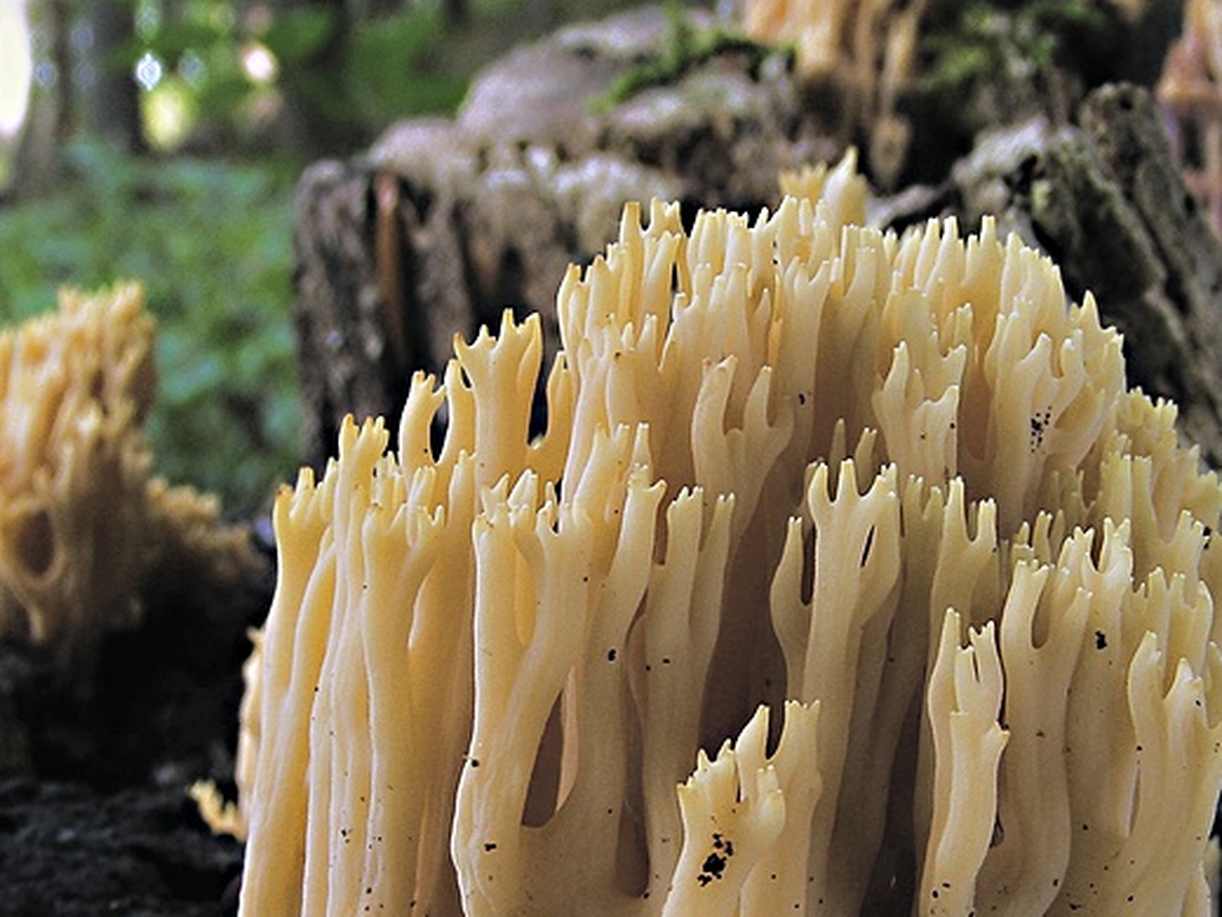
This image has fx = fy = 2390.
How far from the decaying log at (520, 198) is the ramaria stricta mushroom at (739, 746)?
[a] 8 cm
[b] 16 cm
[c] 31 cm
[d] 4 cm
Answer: b
